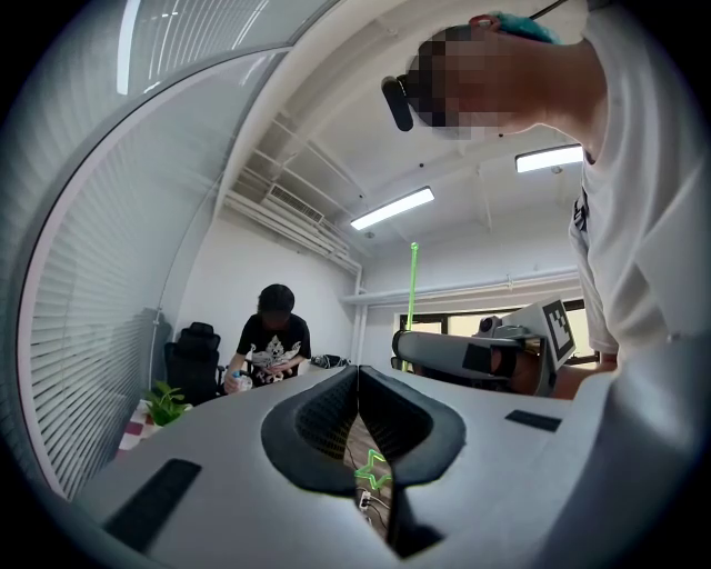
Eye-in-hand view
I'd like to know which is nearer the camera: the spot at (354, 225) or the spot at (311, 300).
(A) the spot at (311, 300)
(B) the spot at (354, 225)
B
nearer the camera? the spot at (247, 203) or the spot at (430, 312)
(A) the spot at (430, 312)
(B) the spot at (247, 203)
B
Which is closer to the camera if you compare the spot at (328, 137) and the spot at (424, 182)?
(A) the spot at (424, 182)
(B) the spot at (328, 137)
B
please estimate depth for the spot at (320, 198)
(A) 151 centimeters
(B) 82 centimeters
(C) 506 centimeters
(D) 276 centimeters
D
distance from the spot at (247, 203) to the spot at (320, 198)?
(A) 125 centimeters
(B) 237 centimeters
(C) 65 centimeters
A
